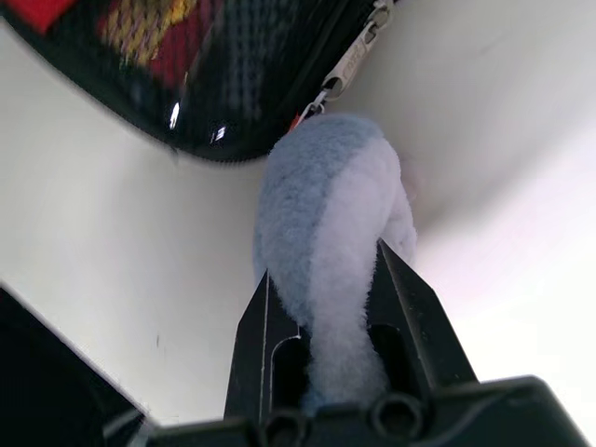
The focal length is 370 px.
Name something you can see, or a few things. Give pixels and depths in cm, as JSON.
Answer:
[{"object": "fuzzy zip tag", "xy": [325, 223], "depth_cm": 6.7}]

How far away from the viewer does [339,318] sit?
63mm

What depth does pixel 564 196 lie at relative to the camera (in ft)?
0.438

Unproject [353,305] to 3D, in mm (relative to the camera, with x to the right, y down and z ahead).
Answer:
(10, 14, 64)

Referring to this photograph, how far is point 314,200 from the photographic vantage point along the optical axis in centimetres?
6.8

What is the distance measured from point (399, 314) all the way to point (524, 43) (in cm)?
12.3

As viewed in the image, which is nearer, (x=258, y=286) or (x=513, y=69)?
(x=258, y=286)

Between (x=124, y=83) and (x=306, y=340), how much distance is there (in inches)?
4.37

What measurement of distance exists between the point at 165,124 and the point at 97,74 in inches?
1.22

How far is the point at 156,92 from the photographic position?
0.125 metres

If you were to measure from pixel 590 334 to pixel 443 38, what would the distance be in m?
0.123

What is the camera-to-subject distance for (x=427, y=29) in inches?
5.04

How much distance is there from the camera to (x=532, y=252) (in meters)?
0.135

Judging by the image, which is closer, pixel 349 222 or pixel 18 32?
pixel 349 222

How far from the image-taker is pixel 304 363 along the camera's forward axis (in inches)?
2.51

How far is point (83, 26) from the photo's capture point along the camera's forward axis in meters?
0.124

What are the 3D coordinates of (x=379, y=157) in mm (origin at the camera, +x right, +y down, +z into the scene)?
(18, -14, 78)

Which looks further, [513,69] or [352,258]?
[513,69]
